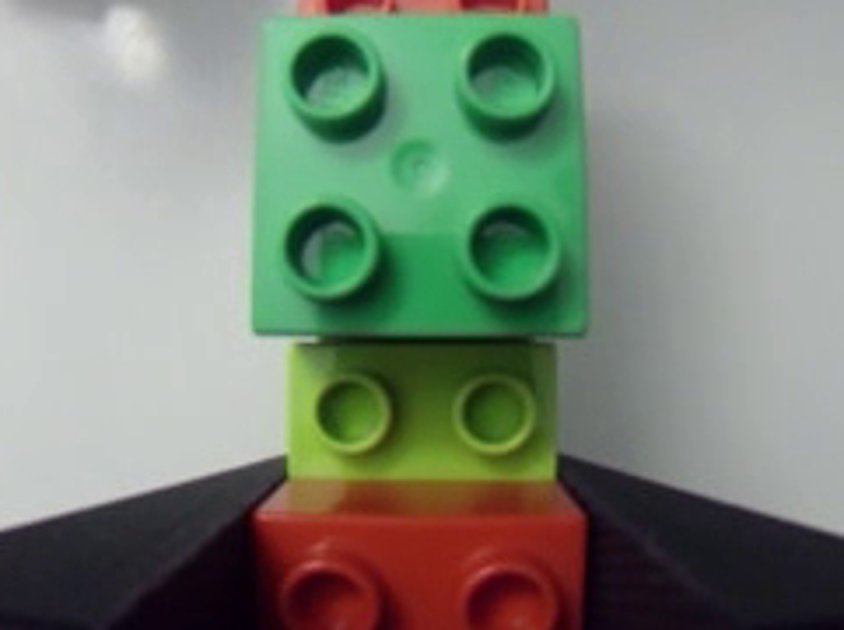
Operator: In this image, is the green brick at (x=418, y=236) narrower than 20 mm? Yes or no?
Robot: no
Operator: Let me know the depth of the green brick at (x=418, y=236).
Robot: approx. 7.6 cm
